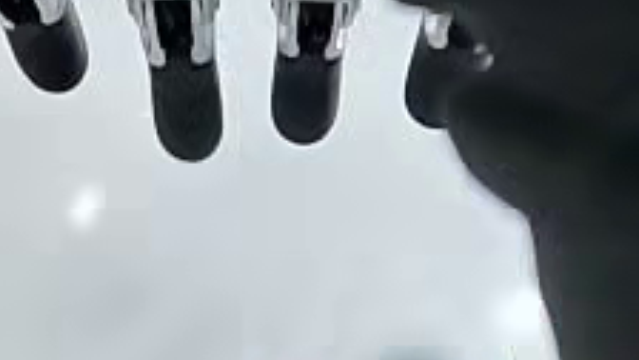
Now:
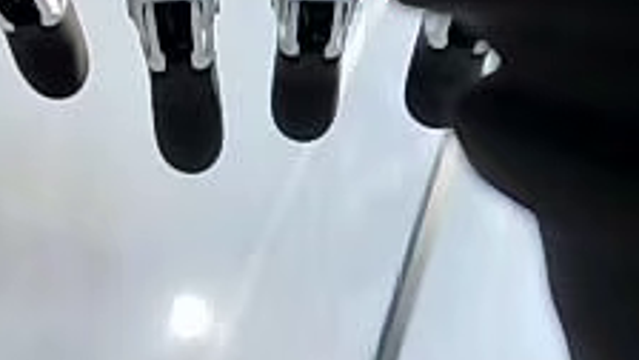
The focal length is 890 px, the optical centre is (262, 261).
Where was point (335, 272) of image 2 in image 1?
out of view
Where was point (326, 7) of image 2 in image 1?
on the gripper
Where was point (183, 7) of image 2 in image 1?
on the gripper
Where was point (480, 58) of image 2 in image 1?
on the gripper
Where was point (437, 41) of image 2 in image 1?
on the gripper
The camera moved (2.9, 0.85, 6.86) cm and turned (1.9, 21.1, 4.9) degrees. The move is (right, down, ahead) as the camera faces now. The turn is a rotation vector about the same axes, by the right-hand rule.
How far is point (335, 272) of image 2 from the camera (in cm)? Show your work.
Match in image 1: out of view, so can't triangulate
Estimated depth ≈ 27.6 cm
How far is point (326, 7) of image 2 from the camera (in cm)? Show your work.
Match in image 1: it moves with the camera, so can't triangulate
Estimated depth ≈ 15.5 cm
